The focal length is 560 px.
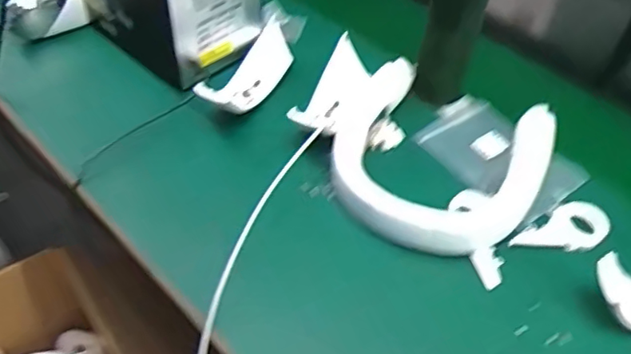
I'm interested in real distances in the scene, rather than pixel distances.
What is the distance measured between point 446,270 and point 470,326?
0.052 metres

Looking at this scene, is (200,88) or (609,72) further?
(609,72)

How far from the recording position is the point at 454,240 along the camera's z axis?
492 millimetres

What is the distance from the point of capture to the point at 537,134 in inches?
21.21

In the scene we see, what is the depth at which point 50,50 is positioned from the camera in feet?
2.215

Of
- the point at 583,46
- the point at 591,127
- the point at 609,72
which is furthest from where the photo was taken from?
the point at 583,46

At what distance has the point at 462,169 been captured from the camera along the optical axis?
572 millimetres

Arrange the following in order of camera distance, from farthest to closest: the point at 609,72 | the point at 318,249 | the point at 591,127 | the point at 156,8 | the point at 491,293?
the point at 609,72 > the point at 591,127 > the point at 156,8 > the point at 318,249 > the point at 491,293

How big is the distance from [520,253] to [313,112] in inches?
10.39

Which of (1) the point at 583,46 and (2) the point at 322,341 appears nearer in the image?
(2) the point at 322,341

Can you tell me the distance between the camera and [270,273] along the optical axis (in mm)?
537

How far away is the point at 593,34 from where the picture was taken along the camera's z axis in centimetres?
234.8

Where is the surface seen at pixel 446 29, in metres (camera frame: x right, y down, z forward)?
(0.131, -0.148, 0.558)

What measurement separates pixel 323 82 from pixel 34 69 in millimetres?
337

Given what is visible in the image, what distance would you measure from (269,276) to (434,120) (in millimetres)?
250

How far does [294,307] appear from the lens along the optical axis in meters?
0.526

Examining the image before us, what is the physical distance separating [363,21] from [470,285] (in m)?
0.572

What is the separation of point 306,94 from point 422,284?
0.254 meters

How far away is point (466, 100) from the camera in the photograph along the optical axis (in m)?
0.639

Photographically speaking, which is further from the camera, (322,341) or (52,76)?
(52,76)

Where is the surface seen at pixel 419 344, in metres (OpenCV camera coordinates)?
(0.091, 0.147, 0.490)

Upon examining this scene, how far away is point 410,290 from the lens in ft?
1.666

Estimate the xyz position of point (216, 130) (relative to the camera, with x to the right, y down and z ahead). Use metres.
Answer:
(-0.107, -0.051, 0.607)
